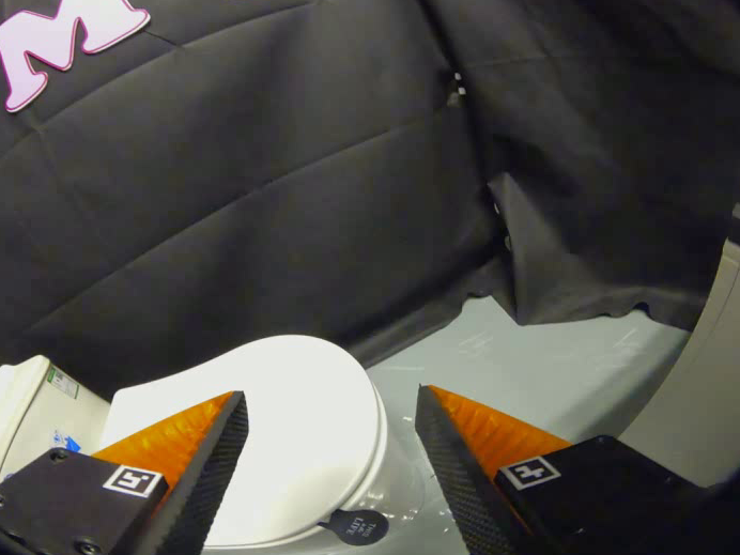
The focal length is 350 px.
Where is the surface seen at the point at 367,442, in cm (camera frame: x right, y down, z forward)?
(0.2, 17.2, 28.7)

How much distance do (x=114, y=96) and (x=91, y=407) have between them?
0.660 m

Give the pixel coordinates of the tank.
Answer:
(6, 417)

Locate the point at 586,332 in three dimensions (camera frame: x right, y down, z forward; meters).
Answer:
(0.455, 0.139, 0.626)

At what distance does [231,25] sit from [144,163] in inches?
14.28

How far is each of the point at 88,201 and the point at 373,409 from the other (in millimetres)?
653

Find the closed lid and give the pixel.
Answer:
(301, 434)

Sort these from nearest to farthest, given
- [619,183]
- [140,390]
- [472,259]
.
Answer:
1. [140,390]
2. [619,183]
3. [472,259]

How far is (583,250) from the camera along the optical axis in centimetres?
65.8

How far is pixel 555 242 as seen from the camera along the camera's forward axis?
69.0 cm

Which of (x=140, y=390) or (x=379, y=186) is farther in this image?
(x=379, y=186)

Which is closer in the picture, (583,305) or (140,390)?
(140,390)

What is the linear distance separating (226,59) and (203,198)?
0.323m

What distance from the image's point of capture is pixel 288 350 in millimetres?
428

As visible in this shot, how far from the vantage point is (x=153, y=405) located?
1.387ft

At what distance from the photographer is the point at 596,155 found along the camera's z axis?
547 mm

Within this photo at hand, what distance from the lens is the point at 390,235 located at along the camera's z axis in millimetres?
798

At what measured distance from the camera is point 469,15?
0.552 m

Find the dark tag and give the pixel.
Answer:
[356, 525]

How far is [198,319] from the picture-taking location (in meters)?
0.694
